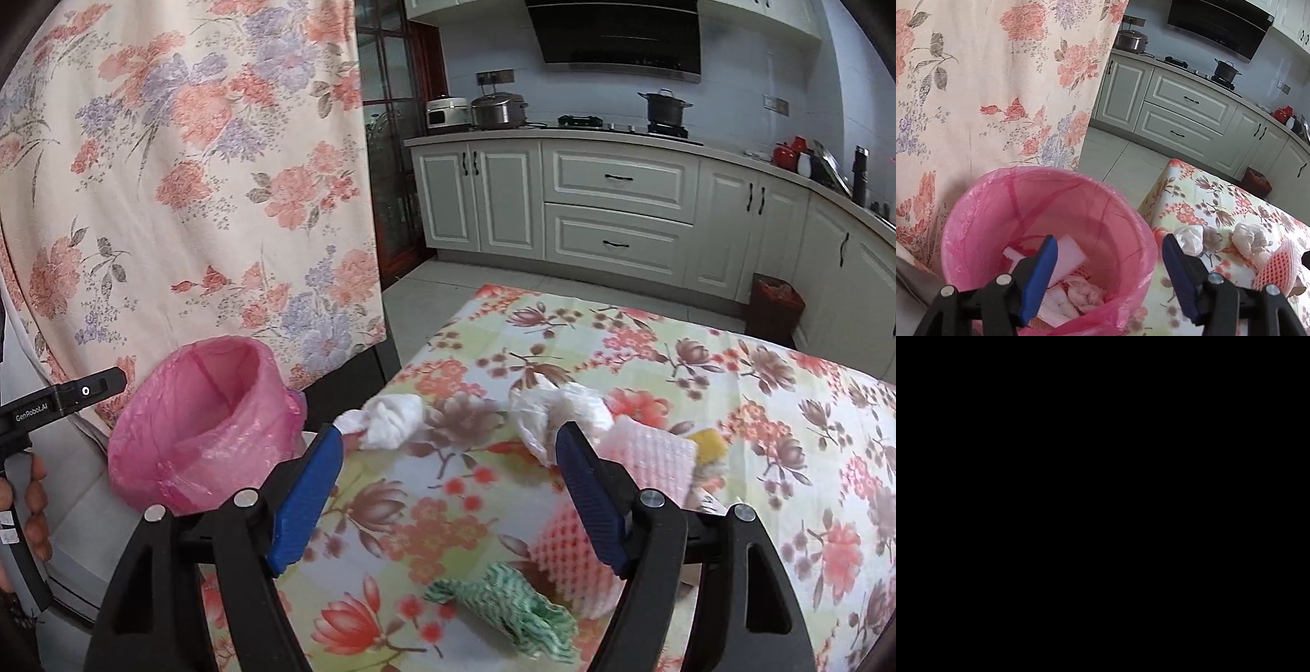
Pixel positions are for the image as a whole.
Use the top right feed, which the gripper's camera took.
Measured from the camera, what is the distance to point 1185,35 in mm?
1680

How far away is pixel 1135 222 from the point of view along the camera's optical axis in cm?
24.8

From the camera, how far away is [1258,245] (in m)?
0.295

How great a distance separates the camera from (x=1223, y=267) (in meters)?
0.296

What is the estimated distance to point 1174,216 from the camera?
37.7cm

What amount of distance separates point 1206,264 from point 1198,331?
4.95 inches

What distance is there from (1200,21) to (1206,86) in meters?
0.759

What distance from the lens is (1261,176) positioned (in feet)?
4.815

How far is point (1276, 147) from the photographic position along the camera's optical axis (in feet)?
4.483

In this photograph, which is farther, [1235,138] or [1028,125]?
[1235,138]

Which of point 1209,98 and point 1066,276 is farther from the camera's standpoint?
point 1209,98

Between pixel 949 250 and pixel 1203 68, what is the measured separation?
227.4 cm

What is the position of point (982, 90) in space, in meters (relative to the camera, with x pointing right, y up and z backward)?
(-0.176, 0.118, -0.253)

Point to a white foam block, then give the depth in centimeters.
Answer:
[1071,255], 30.9 centimeters

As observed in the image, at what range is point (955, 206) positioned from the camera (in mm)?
203

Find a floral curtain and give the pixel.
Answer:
(959, 83)

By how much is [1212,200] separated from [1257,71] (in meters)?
2.035

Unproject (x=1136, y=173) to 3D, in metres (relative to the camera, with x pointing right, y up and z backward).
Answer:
(0.257, -0.037, -1.565)

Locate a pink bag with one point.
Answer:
(1074, 201)

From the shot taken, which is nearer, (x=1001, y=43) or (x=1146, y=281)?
(x=1146, y=281)
